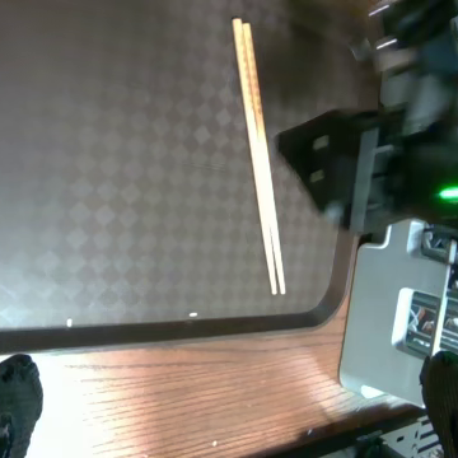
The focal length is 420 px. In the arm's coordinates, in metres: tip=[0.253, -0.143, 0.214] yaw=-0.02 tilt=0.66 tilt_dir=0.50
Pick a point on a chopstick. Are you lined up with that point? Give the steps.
Chopstick: at (243, 40)
Spot straight below the gripper: (41, 239)
Offset right in the image ≈ 0.162 m
Offset up in the image ≈ 0.153 m
Image right, in the arm's axes = (cos(yaw), sin(yaw)) = (cos(-0.02), sin(-0.02)) = (1.000, -0.020)
Image up, in the arm's axes = (-sin(yaw), cos(yaw)) = (0.020, 1.000)
Move = offset right × image right + offset up × image up = 0.162 × (1.000, -0.020) + 0.153 × (0.020, 1.000) = (0.165, 0.150) m
Target = tip + move = (0.253, -0.143) + (0.165, 0.150) = (0.418, 0.007) m
Distance to move = √(0.165² + 0.150²) = 0.223 m
Lined up (within 0.02 m)? 0.223 ≥ 0.02, so no
